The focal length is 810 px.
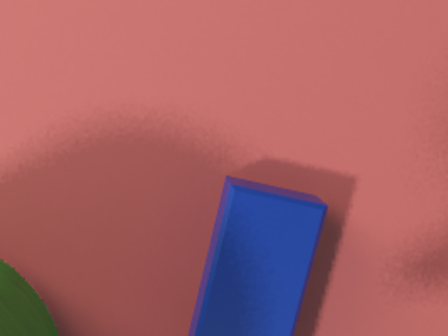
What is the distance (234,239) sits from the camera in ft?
0.635

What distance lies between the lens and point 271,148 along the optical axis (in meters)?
0.211

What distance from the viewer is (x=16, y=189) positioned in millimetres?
208

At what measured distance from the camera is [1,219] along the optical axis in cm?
20.9

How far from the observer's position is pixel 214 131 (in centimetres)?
21.0

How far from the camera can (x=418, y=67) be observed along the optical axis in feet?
0.694

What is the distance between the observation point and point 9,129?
0.207 metres

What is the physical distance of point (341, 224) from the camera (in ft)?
0.705

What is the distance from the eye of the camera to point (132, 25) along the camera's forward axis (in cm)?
20.6
